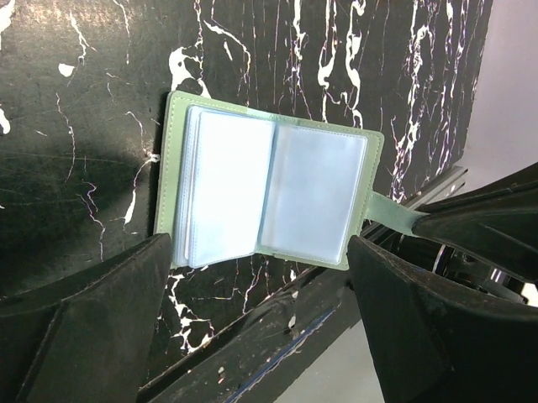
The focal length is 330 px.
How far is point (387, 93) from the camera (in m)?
0.346
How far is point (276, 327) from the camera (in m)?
0.320
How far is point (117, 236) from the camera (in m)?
0.177
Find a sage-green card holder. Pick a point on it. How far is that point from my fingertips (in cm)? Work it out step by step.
Where the fingertips would meet: pixel (258, 244), depth ≈ 14.9 cm
Sage-green card holder: pixel (255, 180), depth ≈ 22.1 cm
Forward = object depth − fingertip depth = 22.1 − 14.9 = 7.2 cm
Right of the fingertips ≈ -0.3 cm
Down from the fingertips ≈ -3.4 cm
Distance = √(forward² + right² + down²) = √(7.2² + (-0.3)² + (-3.4)²) = 8.0 cm
